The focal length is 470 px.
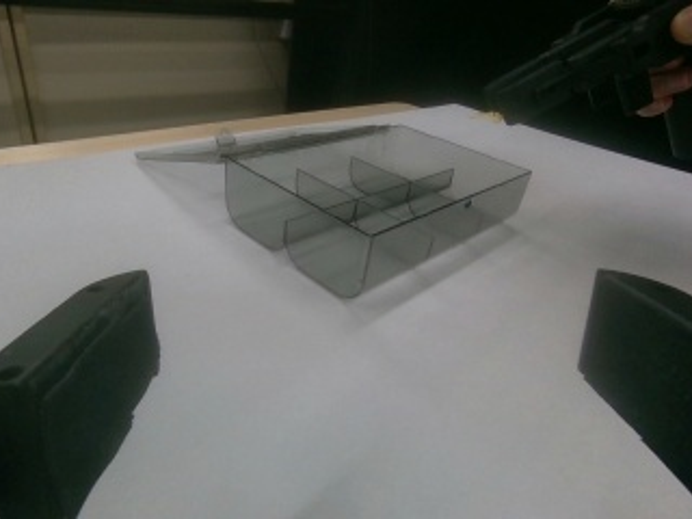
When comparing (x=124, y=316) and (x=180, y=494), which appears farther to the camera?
(x=180, y=494)

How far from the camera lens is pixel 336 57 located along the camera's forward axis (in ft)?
4.270

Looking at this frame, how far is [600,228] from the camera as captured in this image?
1.276ft

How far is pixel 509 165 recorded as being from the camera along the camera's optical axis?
0.356m

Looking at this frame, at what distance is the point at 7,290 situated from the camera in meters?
0.218

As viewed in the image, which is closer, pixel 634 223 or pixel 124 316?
pixel 124 316

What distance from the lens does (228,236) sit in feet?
0.961

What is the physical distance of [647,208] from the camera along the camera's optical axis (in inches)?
17.44

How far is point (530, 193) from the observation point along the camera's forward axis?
43.4 cm

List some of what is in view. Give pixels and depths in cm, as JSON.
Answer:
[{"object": "box", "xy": [338, 260], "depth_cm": 24.8}]

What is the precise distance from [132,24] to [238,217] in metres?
1.268

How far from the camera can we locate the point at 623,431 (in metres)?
0.203

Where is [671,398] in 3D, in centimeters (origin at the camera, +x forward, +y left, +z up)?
(7.4, -5.0, -2.1)

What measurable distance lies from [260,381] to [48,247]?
6.10 inches

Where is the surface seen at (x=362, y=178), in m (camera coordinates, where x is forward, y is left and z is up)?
(0.374, -0.012, 0.064)

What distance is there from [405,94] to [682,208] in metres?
0.781

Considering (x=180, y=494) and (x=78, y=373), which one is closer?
(x=78, y=373)

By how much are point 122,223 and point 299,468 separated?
0.656 ft
